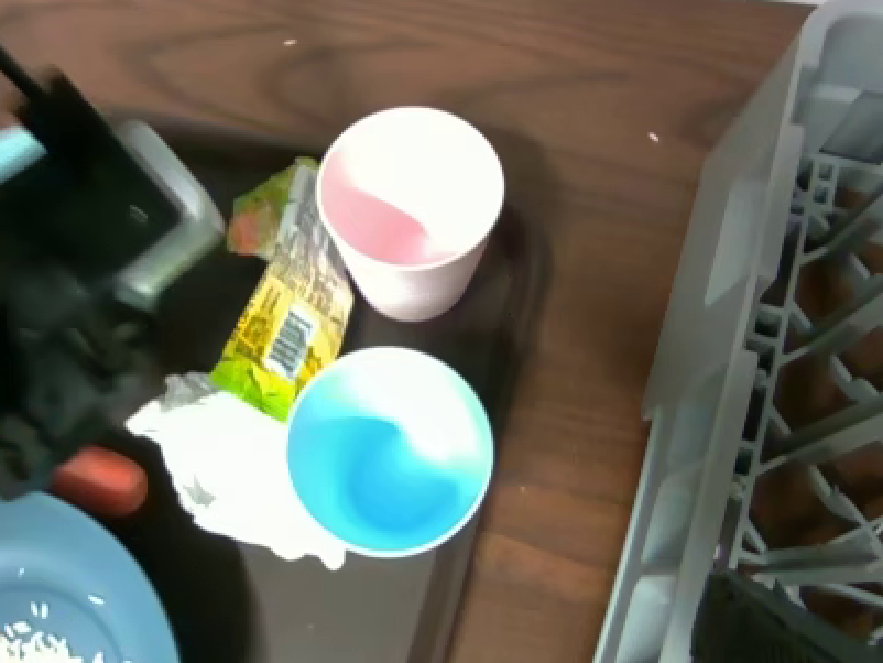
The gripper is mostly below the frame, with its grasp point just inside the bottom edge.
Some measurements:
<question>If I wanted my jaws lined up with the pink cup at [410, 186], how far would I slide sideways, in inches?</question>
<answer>1.0 inches to the right</answer>
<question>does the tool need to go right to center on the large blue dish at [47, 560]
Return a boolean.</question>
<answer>false</answer>
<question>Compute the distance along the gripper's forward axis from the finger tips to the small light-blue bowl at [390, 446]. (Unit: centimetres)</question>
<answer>approx. 21.5 centimetres</answer>
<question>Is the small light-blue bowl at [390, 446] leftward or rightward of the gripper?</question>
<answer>right</answer>
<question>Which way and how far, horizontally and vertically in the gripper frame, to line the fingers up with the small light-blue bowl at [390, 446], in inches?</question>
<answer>0.7 inches to the right, 3.9 inches down</answer>
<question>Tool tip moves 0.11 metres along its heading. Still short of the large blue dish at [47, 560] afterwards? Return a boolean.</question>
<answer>true</answer>
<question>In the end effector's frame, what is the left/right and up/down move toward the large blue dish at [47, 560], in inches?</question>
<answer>5.6 inches to the left, 5.8 inches down</answer>
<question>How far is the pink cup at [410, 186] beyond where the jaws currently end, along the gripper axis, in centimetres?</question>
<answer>approx. 25.9 centimetres</answer>
